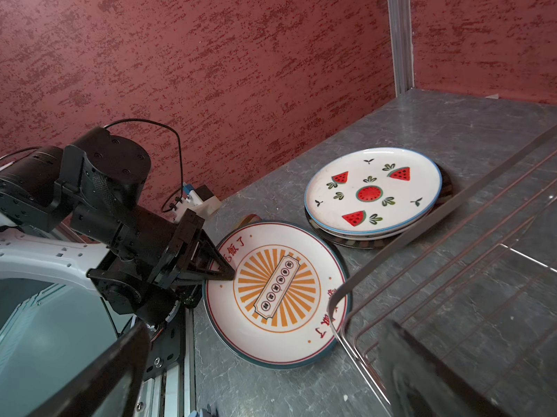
Judging by eye, the point at (437, 180) is 35.5 centimetres from the camera.
The camera sees the point at (223, 187) at a depth of 68.7 centimetres.
Judging by eye, the point at (385, 116) is 62.5 centimetres from the camera.
The point at (8, 116) lies at roughly 44.4 centimetres from the camera.
The real-world distance between the point at (342, 63) and the point at (385, 297) is approximately 57.7 centimetres.
Along the camera's viewing axis, the point at (269, 233) is 37.9 centimetres out.
The distance of the point at (269, 233) from the point at (223, 187) is about 35.6 centimetres.
The distance from the point at (8, 116) to the point at (437, 180) is 81.3 centimetres.
